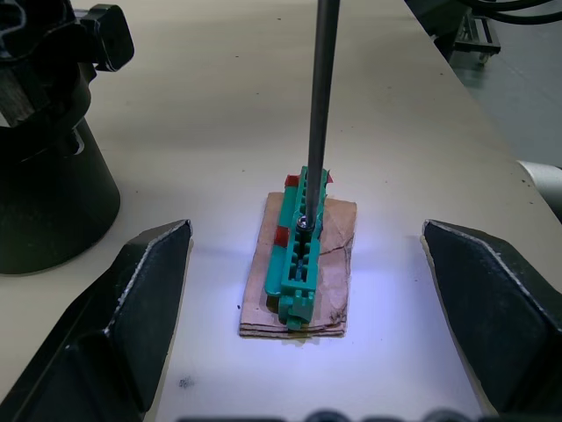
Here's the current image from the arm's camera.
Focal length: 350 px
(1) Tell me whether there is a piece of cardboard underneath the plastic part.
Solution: Yes, there is.
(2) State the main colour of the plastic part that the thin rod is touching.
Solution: The plastic part is mainly teal green.
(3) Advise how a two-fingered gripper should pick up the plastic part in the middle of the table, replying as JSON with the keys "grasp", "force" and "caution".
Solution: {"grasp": "close the fingers on its two long sides", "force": "gentle", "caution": "keep clear of the metal rod touching it from above, or lift the rod away first"}
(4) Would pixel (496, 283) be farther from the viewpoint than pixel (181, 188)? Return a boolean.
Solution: false
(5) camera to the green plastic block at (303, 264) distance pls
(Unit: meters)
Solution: roughly 0.091m
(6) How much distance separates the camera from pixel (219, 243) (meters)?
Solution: roughly 0.109m
